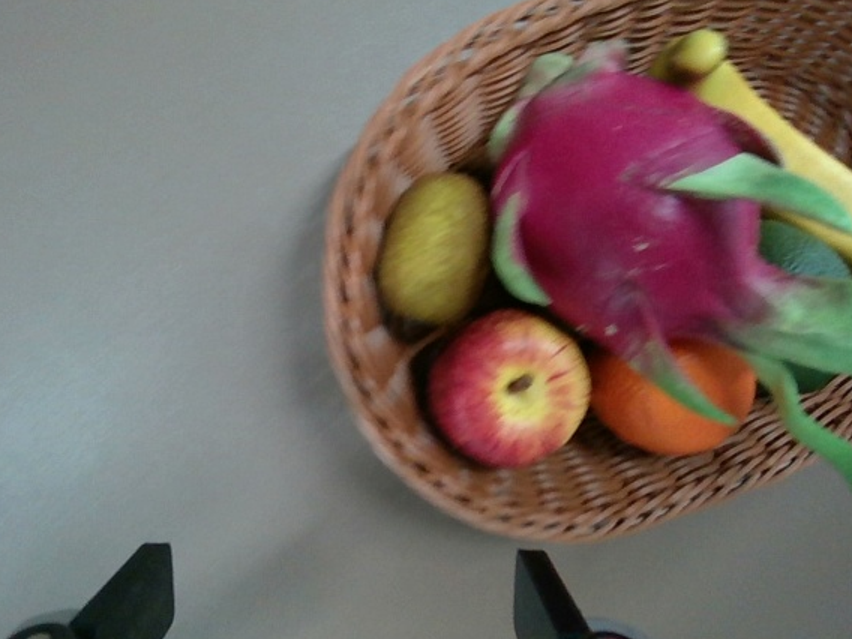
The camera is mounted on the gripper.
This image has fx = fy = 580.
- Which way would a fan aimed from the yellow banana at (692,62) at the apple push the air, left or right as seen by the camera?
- left
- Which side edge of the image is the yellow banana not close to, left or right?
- left
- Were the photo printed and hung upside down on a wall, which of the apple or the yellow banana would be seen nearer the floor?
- the yellow banana
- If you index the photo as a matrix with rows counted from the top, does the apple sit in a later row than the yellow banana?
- yes
